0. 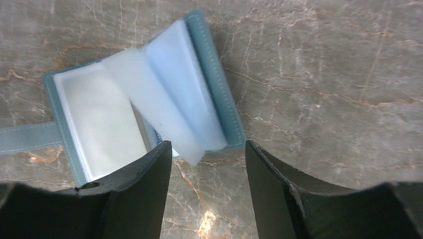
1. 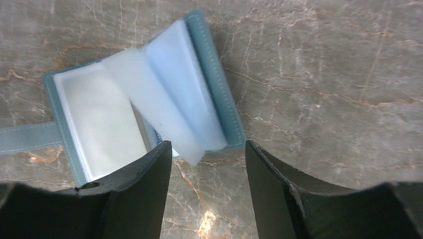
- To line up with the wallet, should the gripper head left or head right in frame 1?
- Left
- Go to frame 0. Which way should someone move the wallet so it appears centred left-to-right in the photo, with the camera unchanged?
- Right
